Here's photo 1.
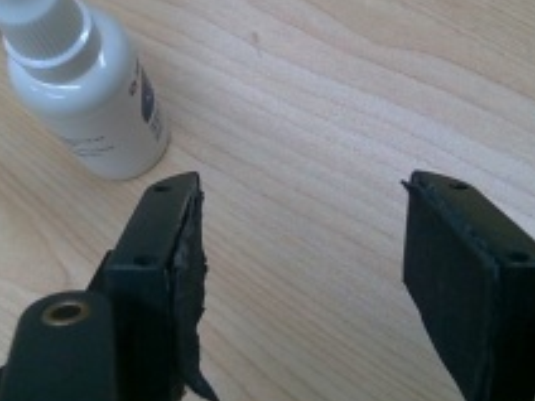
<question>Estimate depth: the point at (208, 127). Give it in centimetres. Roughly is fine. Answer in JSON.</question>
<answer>{"value_cm": 18}</answer>
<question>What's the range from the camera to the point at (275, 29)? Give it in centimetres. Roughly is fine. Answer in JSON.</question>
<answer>{"value_cm": 19}</answer>
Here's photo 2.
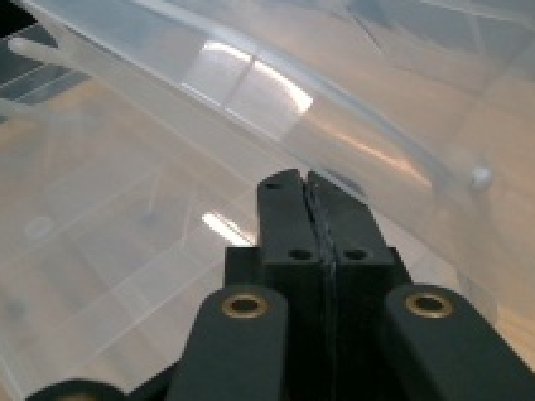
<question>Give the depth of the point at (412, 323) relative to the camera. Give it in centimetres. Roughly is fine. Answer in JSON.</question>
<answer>{"value_cm": 7}</answer>
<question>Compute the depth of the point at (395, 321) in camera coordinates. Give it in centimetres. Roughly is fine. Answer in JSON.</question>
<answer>{"value_cm": 7}</answer>
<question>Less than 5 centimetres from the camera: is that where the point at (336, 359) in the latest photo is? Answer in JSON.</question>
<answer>{"value": false}</answer>
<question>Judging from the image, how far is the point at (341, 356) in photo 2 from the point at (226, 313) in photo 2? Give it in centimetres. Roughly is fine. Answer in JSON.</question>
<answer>{"value_cm": 2}</answer>
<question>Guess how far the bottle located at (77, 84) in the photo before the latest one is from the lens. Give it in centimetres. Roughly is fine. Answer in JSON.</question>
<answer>{"value_cm": 13}</answer>
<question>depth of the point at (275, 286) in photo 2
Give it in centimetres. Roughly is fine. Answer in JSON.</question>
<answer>{"value_cm": 8}</answer>
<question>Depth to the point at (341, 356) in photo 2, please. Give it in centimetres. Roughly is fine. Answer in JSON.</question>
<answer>{"value_cm": 8}</answer>
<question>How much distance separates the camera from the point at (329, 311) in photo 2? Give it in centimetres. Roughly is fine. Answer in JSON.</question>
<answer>{"value_cm": 8}</answer>
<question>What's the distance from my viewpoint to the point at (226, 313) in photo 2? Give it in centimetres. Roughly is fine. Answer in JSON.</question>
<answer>{"value_cm": 7}</answer>
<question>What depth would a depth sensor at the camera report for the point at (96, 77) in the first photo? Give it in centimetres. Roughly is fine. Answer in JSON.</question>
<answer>{"value_cm": 13}</answer>
